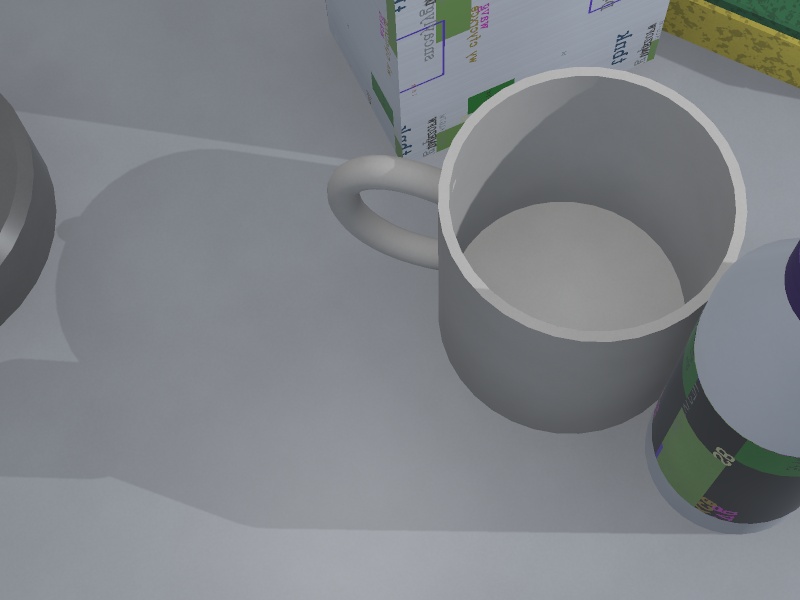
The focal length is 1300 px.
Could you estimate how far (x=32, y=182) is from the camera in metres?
0.420

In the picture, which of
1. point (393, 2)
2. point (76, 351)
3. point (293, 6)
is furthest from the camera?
point (293, 6)

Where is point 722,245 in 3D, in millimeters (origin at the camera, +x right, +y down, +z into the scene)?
(91, -15, 367)

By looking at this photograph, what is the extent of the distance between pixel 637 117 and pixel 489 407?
0.104 metres

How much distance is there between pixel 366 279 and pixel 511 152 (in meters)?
0.070

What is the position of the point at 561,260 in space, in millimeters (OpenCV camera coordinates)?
(54, -13, 434)

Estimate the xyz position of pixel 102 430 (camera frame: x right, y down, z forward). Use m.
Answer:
(-0.096, 0.042, 0.420)

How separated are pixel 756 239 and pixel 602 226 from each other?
5.2 centimetres

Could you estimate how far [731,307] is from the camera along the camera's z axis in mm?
312

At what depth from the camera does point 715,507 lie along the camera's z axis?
380 mm

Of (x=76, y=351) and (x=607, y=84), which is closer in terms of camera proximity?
(x=607, y=84)

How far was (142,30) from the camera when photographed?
47.9cm

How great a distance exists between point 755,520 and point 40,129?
276 mm

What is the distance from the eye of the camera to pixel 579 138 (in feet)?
1.320

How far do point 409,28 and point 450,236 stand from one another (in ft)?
0.225

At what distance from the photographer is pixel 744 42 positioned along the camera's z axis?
45.3cm

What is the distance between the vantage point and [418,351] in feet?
1.402

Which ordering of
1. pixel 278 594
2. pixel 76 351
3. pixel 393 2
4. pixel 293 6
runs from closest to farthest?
pixel 393 2
pixel 278 594
pixel 76 351
pixel 293 6

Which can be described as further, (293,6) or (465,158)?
(293,6)

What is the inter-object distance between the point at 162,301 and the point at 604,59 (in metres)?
0.173

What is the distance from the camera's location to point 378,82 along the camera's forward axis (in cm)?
43.2

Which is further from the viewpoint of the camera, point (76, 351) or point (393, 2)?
point (76, 351)

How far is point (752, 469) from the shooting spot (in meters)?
0.339
